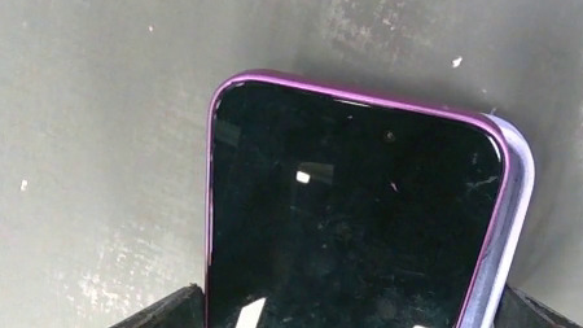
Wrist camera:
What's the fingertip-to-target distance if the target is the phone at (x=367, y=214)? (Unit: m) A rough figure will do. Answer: ~0.04 m
